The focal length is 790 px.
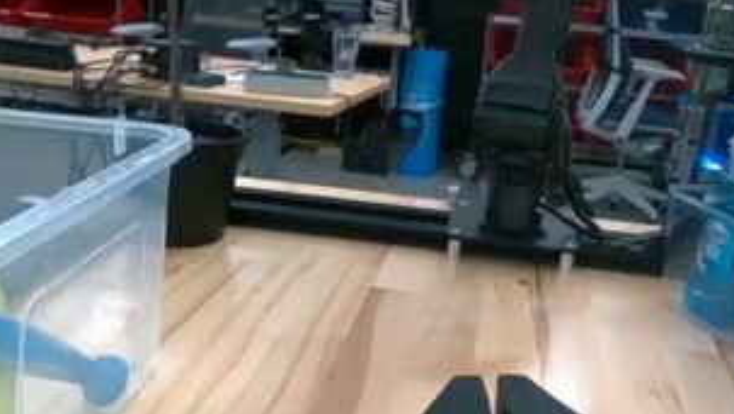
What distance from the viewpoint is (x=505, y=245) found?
735 mm

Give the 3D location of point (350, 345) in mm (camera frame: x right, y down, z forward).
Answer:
(-11, 98, 551)

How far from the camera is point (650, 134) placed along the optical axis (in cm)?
419.9

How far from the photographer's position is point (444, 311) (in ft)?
2.033

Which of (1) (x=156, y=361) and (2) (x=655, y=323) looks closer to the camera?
(1) (x=156, y=361)

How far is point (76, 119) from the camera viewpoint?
48.4cm

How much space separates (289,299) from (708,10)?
414.5 centimetres

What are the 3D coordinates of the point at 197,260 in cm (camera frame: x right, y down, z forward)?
(-14.7, 4.8, 69.7)

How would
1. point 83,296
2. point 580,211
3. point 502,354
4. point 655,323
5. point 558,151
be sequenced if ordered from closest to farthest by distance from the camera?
point 83,296, point 502,354, point 655,323, point 558,151, point 580,211

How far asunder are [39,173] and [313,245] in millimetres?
307

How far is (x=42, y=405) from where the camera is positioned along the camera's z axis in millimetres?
351

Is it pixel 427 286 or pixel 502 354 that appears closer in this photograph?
pixel 502 354

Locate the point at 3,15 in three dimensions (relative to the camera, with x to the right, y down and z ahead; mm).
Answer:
(-2110, -1103, 4845)

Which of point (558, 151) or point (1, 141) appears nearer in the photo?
point (1, 141)

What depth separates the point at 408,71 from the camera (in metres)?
4.473

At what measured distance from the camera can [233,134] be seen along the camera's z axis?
0.772m

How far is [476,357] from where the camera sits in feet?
1.785

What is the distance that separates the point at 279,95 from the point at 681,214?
4.969 feet

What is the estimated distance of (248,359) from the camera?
522 millimetres

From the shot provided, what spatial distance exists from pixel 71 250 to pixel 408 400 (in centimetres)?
22.3

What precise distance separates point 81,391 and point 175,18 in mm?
420

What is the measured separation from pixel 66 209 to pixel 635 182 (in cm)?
421.7

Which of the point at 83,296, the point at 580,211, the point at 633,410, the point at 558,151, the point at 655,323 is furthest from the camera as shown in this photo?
the point at 580,211
